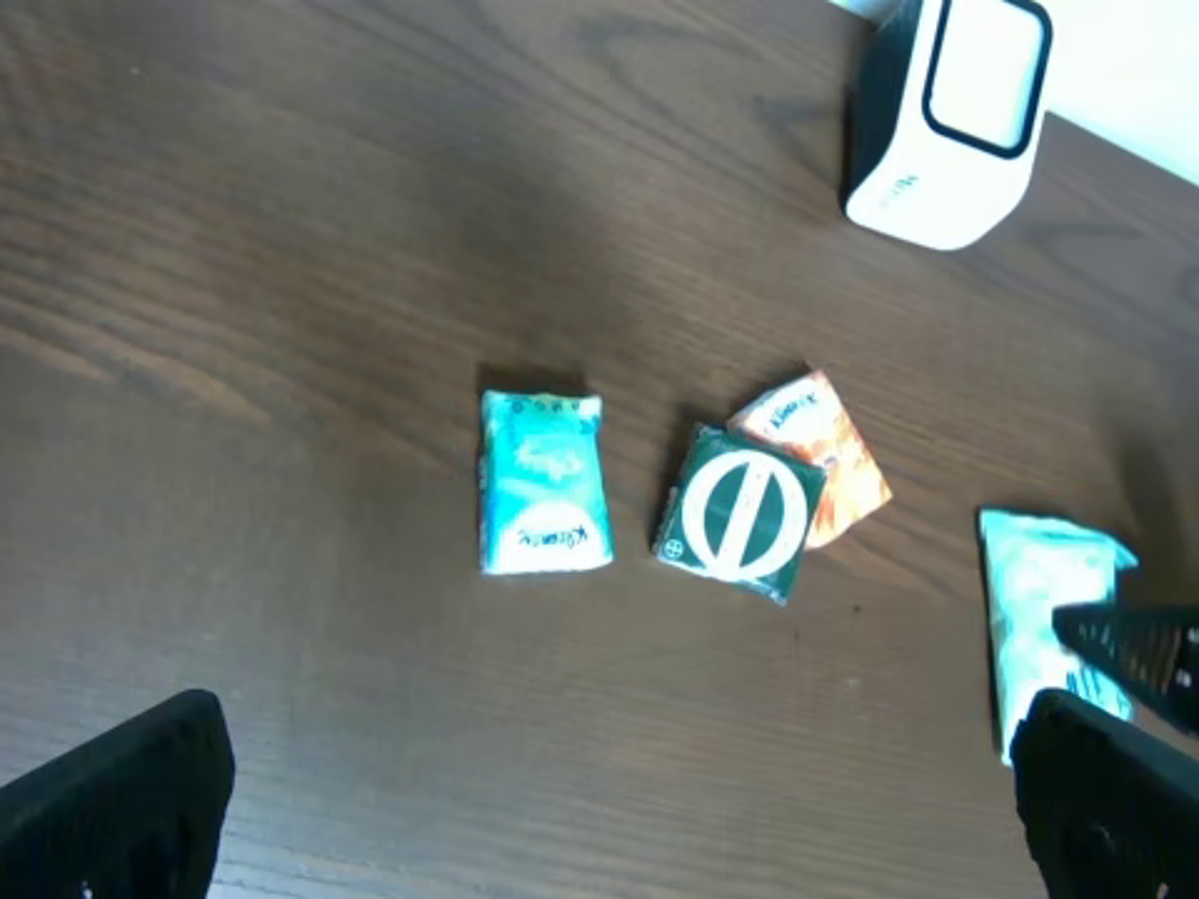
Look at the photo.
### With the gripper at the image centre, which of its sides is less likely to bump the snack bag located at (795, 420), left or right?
left

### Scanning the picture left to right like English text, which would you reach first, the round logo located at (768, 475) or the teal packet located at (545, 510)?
the teal packet

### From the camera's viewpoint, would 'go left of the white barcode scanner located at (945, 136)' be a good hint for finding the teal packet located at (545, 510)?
yes

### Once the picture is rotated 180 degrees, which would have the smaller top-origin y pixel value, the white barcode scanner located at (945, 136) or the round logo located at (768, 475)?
the round logo

